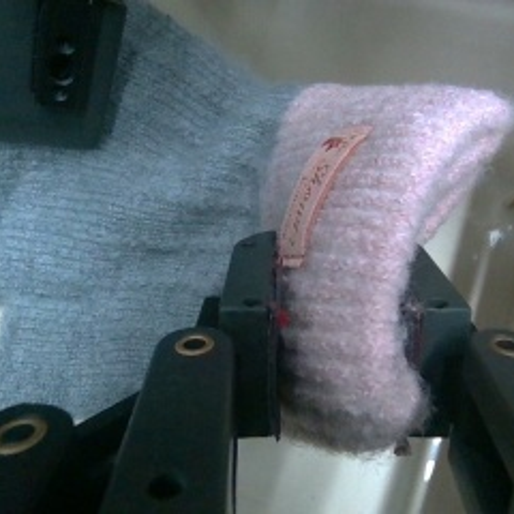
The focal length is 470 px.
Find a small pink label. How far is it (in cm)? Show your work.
Pixel: (313, 193)
Opposite edges: (278, 262), (347, 129)
Apparent span = √((347 - 278)² + (262 - 129)²) = 150 px
Real span ≈ 3.2 cm
Depth = focal length × real span / apparent span = 470 × 3.2 / 150 = 10.0 cm
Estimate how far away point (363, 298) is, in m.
0.08
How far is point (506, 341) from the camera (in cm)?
7.3
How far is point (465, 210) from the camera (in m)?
0.18
